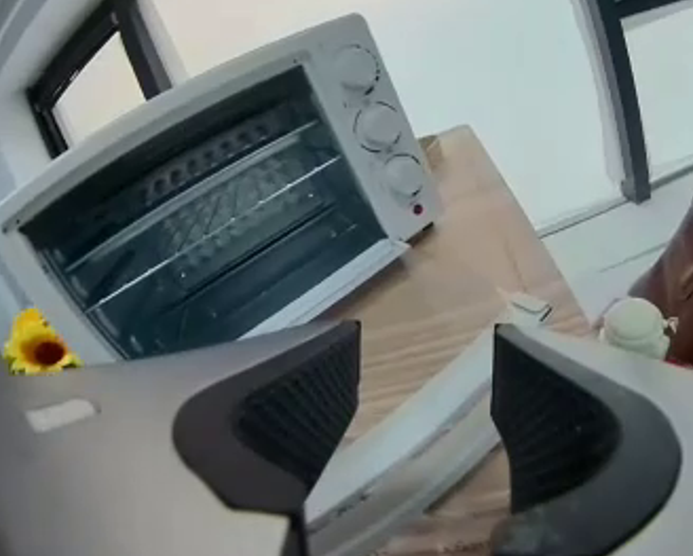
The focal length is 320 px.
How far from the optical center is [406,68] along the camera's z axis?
3.006 ft

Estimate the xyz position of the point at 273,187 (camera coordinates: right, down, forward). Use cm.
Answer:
(-7.9, -9.1, 33.0)

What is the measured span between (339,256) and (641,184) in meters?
1.31

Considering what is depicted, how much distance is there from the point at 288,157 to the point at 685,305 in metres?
0.51

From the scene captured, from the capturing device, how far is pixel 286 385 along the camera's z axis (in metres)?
0.08

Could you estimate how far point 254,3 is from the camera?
0.88 meters

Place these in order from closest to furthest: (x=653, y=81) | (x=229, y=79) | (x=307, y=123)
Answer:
(x=229, y=79) < (x=307, y=123) < (x=653, y=81)

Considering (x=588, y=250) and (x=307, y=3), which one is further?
(x=588, y=250)

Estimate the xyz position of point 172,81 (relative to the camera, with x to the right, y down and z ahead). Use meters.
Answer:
(-0.773, -0.740, 1.126)

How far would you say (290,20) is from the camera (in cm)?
89.5

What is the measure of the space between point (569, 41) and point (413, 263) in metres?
1.08

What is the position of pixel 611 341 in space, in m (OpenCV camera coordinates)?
(0.284, 0.093, 0.293)

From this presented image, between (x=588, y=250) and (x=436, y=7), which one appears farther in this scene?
(x=588, y=250)

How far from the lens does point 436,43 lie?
83.8 cm

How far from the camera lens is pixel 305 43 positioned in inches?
9.83

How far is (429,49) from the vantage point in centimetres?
85.6

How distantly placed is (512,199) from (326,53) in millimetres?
281

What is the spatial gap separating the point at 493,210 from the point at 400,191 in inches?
4.93

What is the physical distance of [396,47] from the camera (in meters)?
0.88

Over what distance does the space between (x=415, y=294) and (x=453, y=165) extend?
0.31 m

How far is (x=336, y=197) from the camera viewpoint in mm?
360

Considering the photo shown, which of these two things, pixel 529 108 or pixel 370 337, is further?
pixel 529 108

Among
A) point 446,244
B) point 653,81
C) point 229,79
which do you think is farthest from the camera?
point 653,81
